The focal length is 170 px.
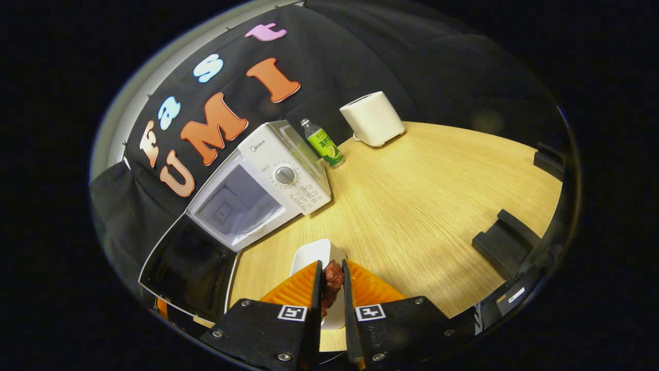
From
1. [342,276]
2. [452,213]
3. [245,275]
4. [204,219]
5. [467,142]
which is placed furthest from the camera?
[204,219]

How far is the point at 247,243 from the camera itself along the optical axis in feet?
1.500

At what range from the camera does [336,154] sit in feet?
1.772

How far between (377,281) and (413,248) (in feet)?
0.368

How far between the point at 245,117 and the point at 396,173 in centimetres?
70.7

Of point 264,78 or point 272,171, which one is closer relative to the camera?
point 272,171

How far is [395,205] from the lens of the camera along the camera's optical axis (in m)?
0.263

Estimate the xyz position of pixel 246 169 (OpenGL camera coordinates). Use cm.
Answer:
(-19.4, 5.3, -34.1)

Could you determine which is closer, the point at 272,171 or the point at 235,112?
the point at 272,171

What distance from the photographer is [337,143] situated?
2.522 feet

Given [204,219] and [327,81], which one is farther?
[327,81]

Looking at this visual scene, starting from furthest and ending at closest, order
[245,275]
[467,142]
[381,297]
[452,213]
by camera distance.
[245,275] → [467,142] → [452,213] → [381,297]

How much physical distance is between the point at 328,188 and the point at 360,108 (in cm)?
25.6

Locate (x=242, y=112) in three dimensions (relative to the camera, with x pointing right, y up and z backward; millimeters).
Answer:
(-417, 413, -607)

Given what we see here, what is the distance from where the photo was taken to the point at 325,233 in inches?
12.34

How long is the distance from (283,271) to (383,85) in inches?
36.58

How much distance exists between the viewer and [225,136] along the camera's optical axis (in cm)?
64.4

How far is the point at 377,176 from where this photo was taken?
369mm

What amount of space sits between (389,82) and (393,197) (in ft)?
2.444

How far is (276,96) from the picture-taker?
60.5 cm

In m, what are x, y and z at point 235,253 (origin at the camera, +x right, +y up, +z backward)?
(-0.337, -0.253, -0.463)

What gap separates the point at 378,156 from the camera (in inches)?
17.36

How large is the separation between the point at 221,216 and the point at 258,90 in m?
0.638
